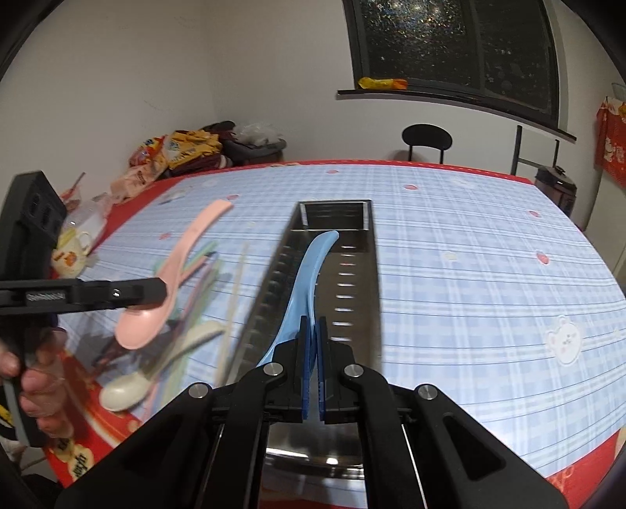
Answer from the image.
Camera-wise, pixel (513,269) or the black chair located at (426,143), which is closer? I'd say pixel (513,269).
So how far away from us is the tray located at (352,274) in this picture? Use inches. It's roughly 9.9 inches from the lens.
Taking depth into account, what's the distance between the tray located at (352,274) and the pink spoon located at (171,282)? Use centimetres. Roughly 17.4 centimetres in a straight line.
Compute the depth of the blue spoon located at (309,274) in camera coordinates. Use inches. About 5.9 inches.
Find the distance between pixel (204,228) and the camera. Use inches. It's roughly 6.7 inches from the lens.
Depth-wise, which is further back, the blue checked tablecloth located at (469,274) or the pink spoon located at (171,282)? The blue checked tablecloth is more distant.
